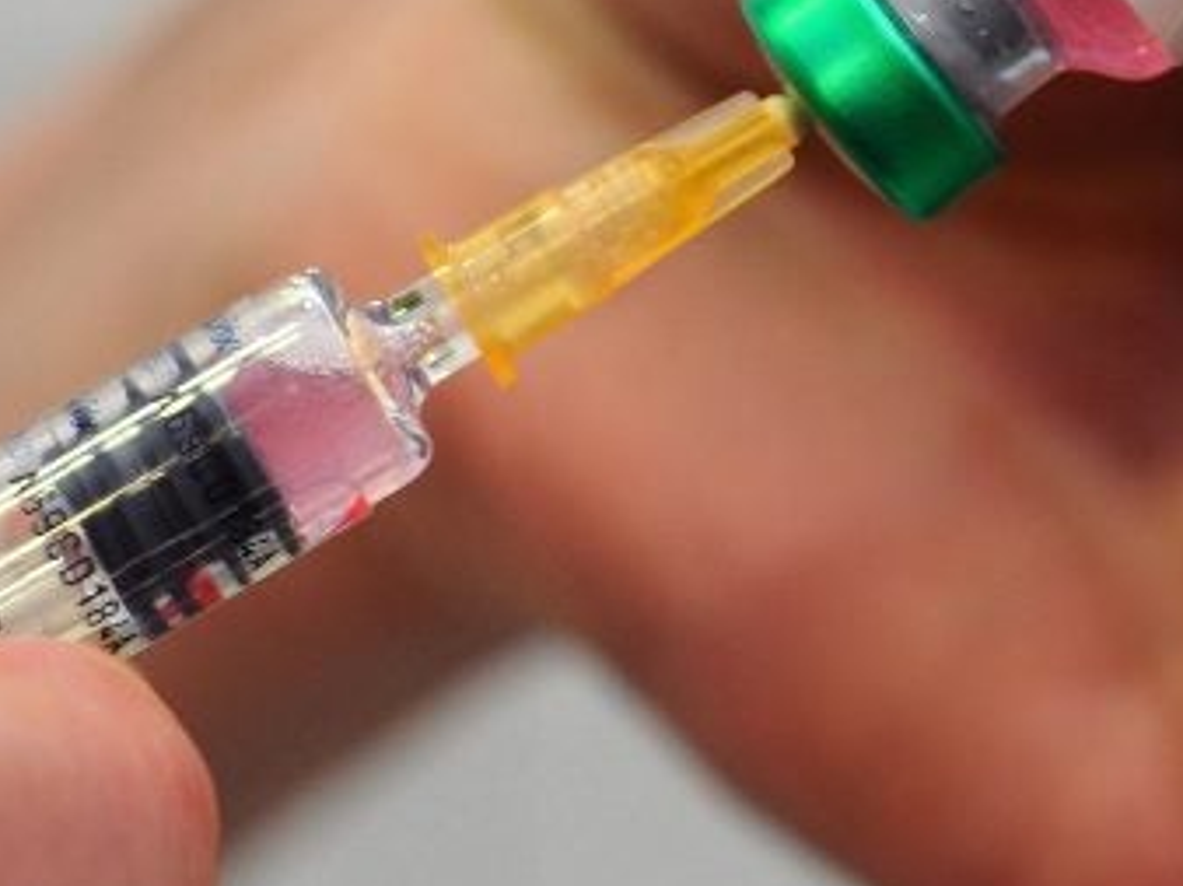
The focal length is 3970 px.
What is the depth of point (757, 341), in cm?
25.2
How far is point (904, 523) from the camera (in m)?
0.248
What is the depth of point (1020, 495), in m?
0.249
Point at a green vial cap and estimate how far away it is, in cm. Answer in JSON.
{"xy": [866, 75], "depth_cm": 18.8}
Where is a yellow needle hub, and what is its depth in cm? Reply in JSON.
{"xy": [607, 225], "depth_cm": 19.6}
